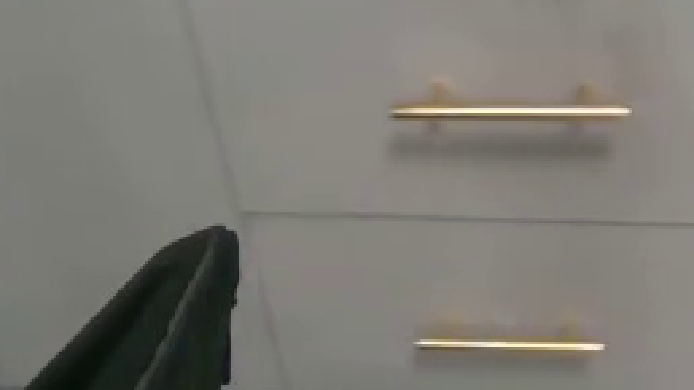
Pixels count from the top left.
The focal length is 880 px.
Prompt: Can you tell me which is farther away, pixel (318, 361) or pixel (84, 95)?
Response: pixel (318, 361)

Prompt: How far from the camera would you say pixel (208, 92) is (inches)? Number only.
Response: 24.3

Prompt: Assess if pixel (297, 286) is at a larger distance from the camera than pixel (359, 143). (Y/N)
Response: Y

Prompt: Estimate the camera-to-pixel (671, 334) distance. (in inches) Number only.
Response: 27.2

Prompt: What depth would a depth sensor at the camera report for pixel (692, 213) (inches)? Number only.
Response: 23.9

